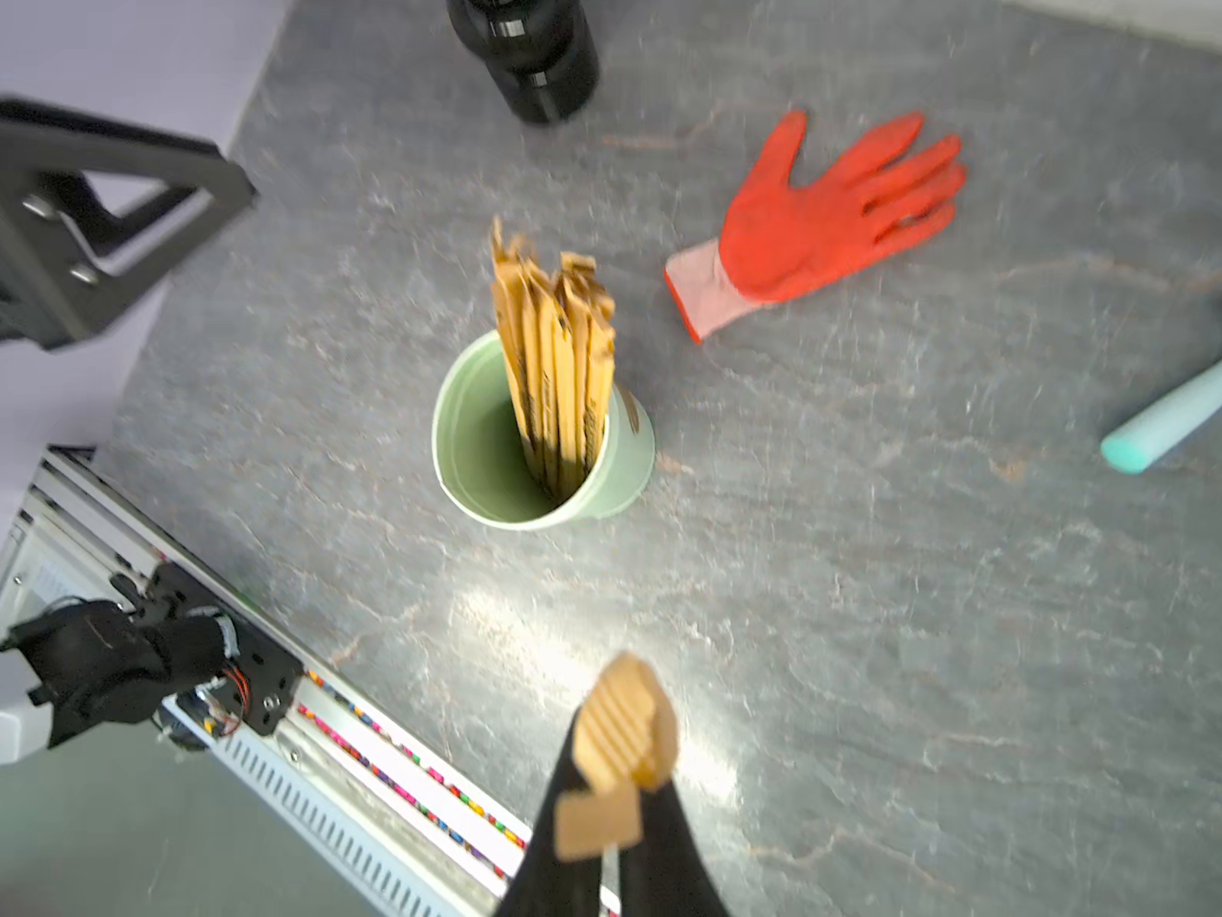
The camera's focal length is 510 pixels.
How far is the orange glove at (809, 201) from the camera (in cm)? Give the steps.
Physical size ≈ 13.0 cm
Endpoints: (776, 126), (843, 276)
Size in pixels = √((843 − 776)² + (276 − 126)²) = 164 px
Distance = focal length × physical size ÷ size in pixels = 510 × 13.0 ÷ 164 = 40.4 cm
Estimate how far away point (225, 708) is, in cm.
48.3
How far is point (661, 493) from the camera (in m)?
0.415
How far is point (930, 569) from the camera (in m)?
0.365
